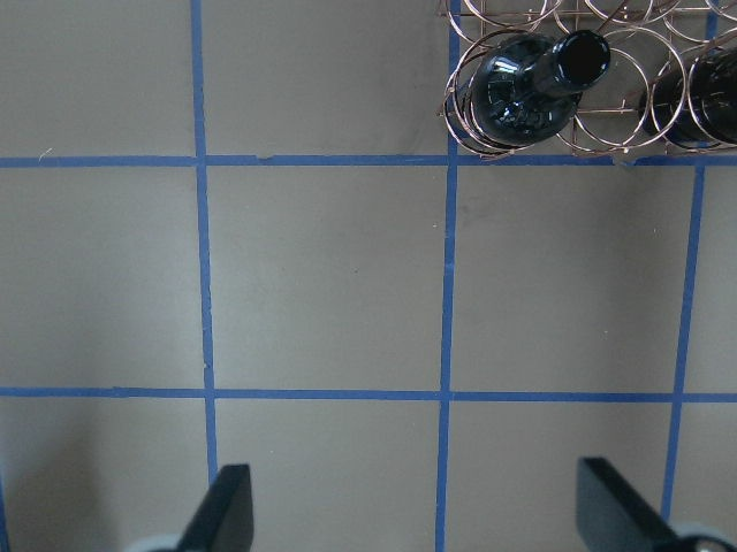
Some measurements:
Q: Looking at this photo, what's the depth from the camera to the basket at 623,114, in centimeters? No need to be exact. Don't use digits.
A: Fifty centimetres.
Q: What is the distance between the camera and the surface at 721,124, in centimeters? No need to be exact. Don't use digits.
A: Thirty-eight centimetres.
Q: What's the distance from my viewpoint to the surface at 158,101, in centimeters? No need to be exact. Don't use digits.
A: Fifty-one centimetres.
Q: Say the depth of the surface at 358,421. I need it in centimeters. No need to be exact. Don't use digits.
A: Fifty-six centimetres.
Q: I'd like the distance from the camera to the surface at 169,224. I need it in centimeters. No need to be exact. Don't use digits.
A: Fifty-three centimetres.
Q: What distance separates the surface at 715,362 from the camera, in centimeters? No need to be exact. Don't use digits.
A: Fifty-four centimetres.
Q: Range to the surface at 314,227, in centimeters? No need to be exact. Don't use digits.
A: Fifty-three centimetres.
